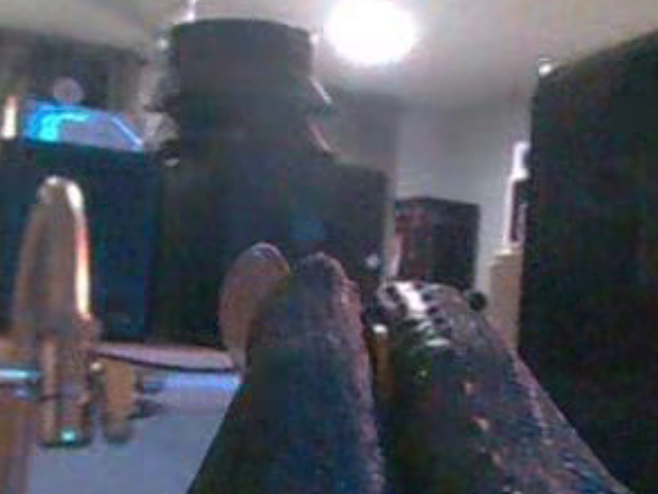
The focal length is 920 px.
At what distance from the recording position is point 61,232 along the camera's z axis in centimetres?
38.5

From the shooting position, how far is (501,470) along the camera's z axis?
0.07m

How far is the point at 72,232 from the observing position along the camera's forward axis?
38.3cm

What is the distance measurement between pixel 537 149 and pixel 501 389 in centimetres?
51.5

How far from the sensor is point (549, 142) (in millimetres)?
561

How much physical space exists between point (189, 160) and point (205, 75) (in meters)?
0.09

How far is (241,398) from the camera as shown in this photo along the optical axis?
0.07 metres

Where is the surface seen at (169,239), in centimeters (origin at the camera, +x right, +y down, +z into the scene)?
(-12.8, -0.6, 71.3)

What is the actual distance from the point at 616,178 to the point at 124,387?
0.30 metres

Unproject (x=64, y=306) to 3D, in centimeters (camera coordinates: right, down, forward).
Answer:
(-10.9, 2.4, 36.3)

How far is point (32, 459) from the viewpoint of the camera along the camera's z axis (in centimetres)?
56.1

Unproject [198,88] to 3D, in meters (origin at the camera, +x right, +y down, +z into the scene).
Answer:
(-0.112, -0.135, 0.762)

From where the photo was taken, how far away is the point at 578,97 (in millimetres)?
540

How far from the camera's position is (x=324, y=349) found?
0.252ft

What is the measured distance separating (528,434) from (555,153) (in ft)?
1.66

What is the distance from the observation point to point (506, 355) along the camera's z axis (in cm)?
8.2
